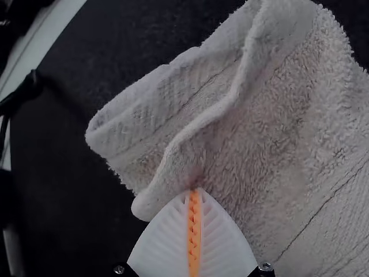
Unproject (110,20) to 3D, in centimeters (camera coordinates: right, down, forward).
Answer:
(-8.3, -13.0, 30.5)

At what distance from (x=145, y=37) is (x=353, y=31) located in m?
0.17

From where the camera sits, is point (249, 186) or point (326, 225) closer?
point (326, 225)

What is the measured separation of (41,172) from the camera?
1.022 feet

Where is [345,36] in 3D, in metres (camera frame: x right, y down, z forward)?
(0.081, -0.056, 0.136)

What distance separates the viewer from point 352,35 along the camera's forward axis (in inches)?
5.45

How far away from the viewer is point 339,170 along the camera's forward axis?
0.383ft

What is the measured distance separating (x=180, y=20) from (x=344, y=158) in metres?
0.17

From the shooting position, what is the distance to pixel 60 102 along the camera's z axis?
0.32m

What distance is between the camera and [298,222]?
0.12 meters

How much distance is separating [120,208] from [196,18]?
14.7 cm

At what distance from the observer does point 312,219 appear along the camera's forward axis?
12.0 centimetres

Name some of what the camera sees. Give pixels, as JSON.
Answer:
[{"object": "towel", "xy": [276, 116]}]

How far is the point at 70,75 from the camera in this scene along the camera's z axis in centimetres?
32.5

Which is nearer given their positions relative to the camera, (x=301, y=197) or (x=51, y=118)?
(x=301, y=197)

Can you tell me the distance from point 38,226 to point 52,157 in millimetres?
77

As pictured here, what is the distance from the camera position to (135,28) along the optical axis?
0.27 metres

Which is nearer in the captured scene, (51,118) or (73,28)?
(51,118)
